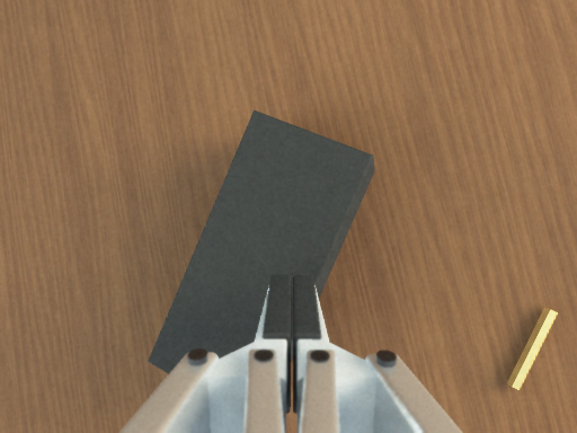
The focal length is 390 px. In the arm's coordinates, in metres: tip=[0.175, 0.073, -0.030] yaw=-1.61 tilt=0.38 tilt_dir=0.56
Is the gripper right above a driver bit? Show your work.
Driver bit: pixel (532, 348)
Spot straight below the gripper: (298, 301)
Offset right in the picture ≈ 0.093 m
Offset up in the picture ≈ -0.020 m
Picture right, in the arm's axes = (cos(yaw), sin(yaw)) = (cos(-1.61), sin(-1.61)) = (-0.039, -0.999)
Picture up, in the arm's axes = (-sin(yaw), cos(yaw)) = (0.999, -0.039)
Move = offset right × picture right + offset up × picture up = 0.093 × (-0.039, -0.999) + (-0.020) × (0.999, -0.039) = (-0.024, -0.092) m
Goal = tip + move = (0.175, 0.073) + (-0.024, -0.092) = (0.151, -0.019) m
Distance to move = √((-0.024)² + (-0.092)²) = 0.095 m
Lined up (within 0.02 m)? 0.095 ≥ 0.02, so no
